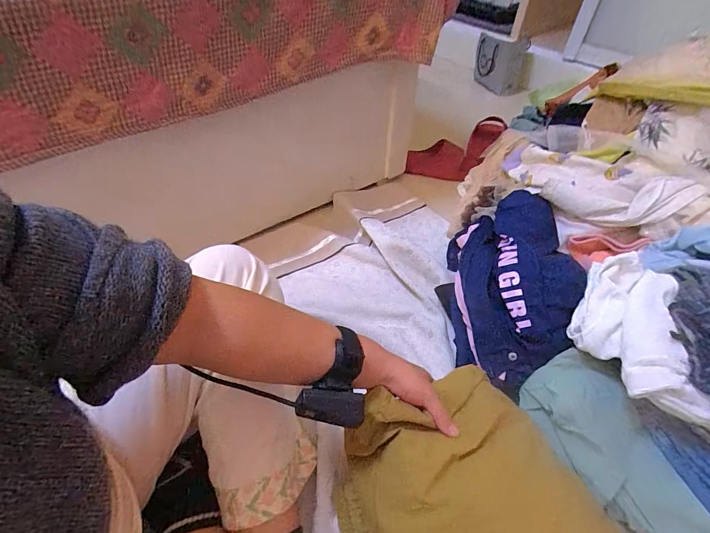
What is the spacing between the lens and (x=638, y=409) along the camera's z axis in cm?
44.6

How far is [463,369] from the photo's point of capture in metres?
0.463

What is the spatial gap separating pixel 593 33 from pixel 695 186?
0.936m

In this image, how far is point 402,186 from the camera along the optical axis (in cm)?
93.3

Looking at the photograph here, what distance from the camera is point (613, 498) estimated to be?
1.370ft

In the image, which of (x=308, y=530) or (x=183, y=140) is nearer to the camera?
(x=308, y=530)

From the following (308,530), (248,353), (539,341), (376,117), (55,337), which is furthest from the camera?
(376,117)

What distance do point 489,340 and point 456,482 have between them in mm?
207

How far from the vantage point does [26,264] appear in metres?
0.196

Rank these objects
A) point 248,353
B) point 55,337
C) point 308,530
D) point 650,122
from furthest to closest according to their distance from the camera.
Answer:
point 650,122 → point 308,530 → point 248,353 → point 55,337

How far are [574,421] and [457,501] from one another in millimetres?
191

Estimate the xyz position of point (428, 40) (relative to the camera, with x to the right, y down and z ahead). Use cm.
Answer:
(14.0, -43.3, 67.7)

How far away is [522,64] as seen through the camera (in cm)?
132.6

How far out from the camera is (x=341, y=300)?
686 millimetres

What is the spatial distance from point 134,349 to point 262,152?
0.744 m

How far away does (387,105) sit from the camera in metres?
0.829

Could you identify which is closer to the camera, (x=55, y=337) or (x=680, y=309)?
(x=55, y=337)

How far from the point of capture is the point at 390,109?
2.781 feet

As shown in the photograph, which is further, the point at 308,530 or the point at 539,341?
the point at 539,341

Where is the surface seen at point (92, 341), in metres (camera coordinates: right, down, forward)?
(-0.168, 0.048, 0.226)

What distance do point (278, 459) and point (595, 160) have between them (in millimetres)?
733

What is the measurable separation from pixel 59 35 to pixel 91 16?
0.144ft

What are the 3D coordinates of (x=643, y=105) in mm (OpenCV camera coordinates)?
(558, -311, 683)
